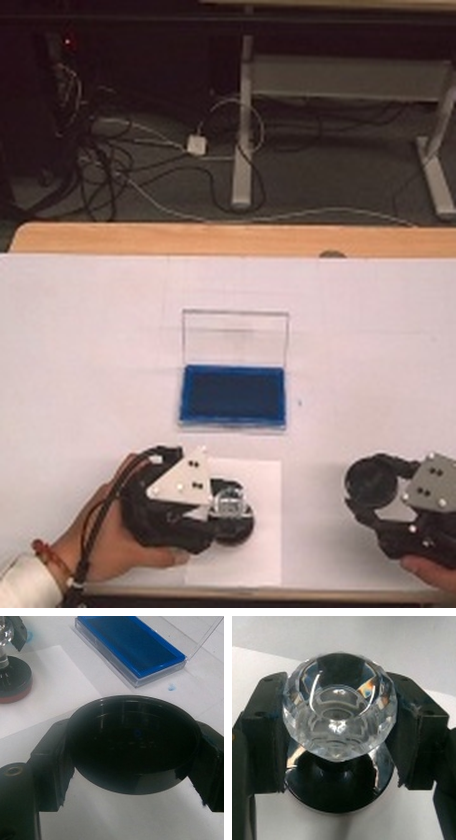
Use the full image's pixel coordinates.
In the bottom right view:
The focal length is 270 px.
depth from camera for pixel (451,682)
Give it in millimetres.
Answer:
roughly 165 mm
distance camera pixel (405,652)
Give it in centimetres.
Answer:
roughly 17.3 cm
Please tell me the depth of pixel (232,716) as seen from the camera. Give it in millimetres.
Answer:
roughly 143 mm
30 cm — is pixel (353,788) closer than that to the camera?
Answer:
yep
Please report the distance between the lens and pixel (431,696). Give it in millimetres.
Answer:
roughly 160 mm
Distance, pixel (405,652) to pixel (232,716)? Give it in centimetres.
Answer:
roughly 11.2 cm
